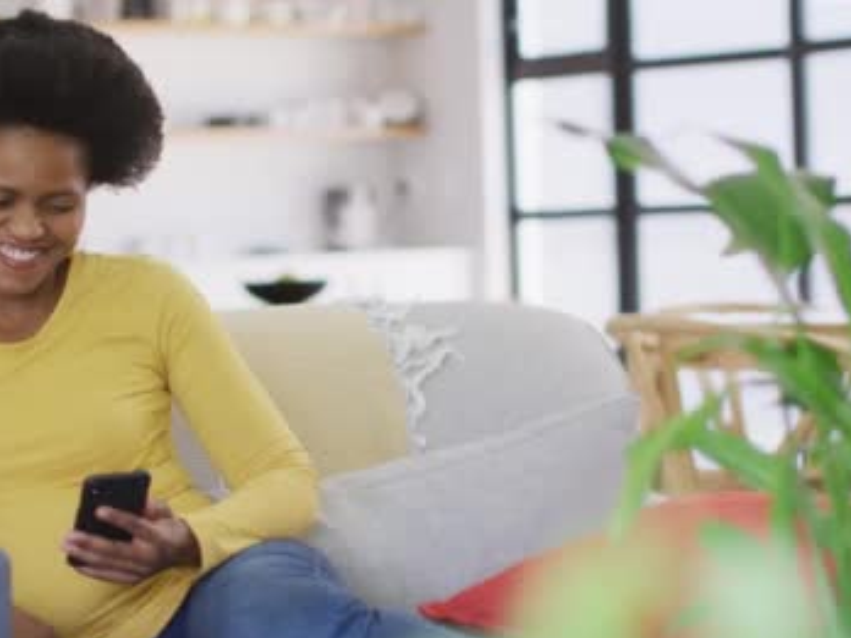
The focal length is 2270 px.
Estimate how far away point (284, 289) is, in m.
4.699
